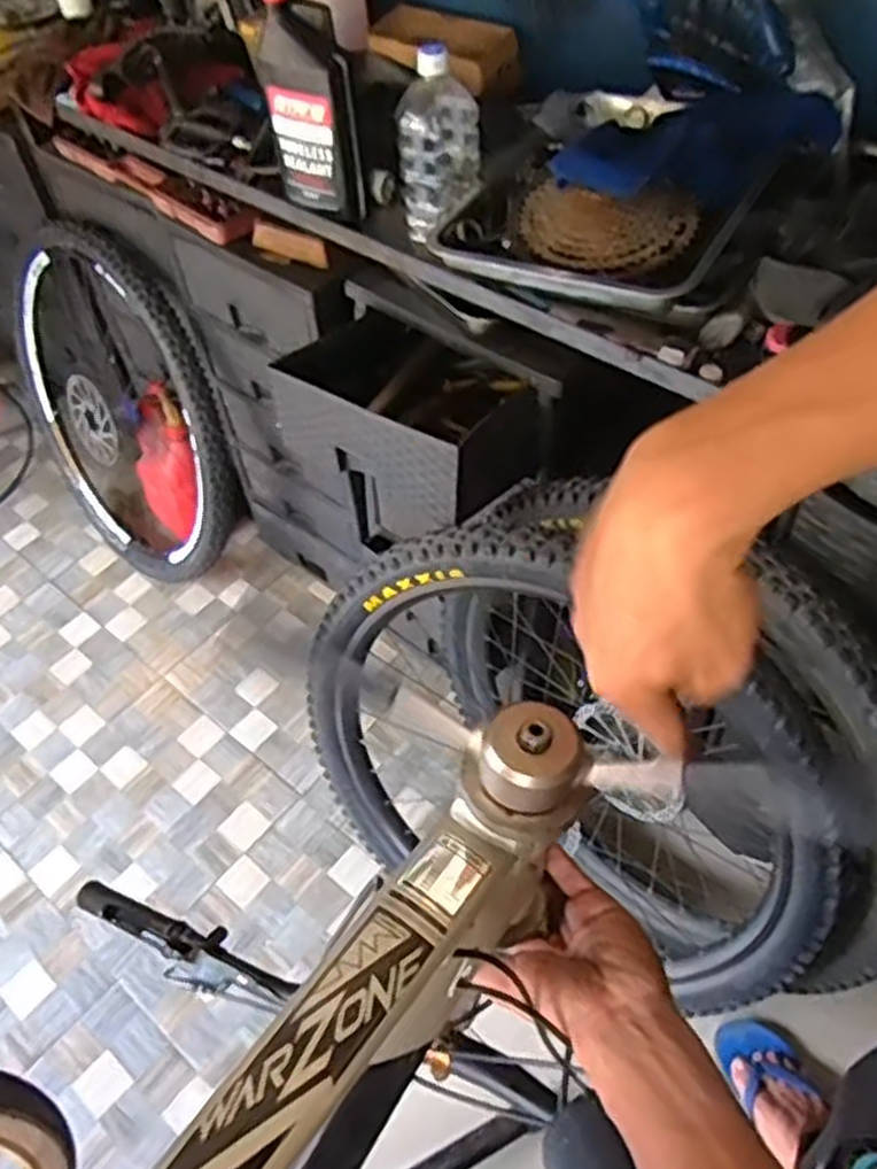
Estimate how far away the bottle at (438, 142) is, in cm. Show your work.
Endpoints: (424, 43), (437, 228)
Physical span: about 21.2 cm
Apparent span = sqrt((437 - 424)^2 + (228 - 43)^2) = 185 px
Focal length: about 890 px
Depth = focal length * physical span / apparent span = 890 * 21.2 / 185 = 102.0 cm
